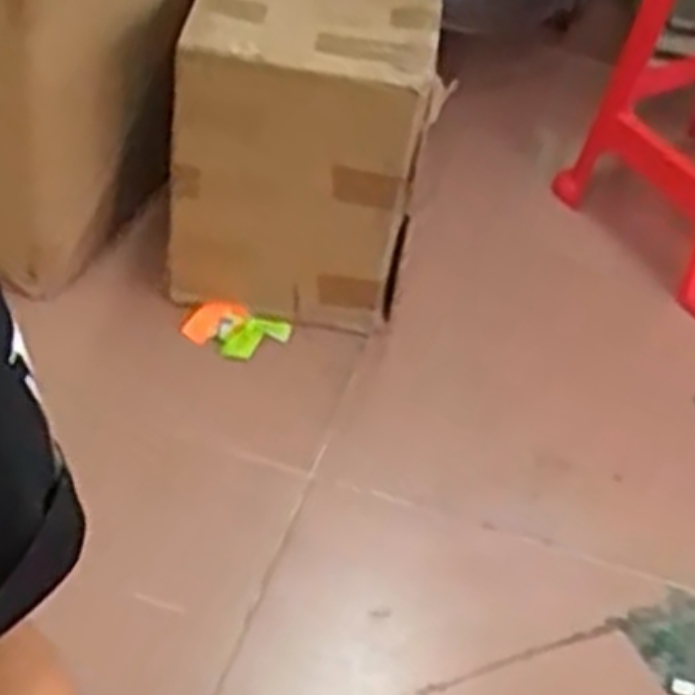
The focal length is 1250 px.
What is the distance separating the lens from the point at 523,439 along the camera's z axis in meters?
1.635

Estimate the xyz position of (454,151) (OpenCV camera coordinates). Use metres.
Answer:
(0.170, -0.312, 2.018)

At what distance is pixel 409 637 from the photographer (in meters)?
1.399

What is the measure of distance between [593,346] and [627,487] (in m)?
0.269

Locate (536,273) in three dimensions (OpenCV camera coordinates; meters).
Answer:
(0.287, -0.111, 1.909)

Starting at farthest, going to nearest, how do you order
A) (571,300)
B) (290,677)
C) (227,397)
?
(571,300) > (227,397) > (290,677)

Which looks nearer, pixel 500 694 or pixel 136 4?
pixel 500 694

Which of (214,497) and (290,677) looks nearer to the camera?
(290,677)

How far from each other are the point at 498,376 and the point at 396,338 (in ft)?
0.500

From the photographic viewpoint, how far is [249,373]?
1725 mm

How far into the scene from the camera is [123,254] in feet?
5.845

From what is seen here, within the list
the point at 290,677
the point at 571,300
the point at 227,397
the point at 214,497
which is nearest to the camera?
the point at 290,677

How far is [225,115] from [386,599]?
2.079 feet

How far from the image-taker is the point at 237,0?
5.396 feet

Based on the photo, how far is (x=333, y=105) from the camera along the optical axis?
1.571 metres

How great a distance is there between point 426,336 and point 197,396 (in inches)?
12.95

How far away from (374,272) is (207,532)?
0.424 m

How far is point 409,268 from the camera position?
6.044ft

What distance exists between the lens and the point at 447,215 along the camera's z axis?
1.916 m

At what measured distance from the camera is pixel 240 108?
1.579 metres

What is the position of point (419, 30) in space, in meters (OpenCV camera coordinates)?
(0.092, -0.404, 1.620)

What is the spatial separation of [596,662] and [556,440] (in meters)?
0.330
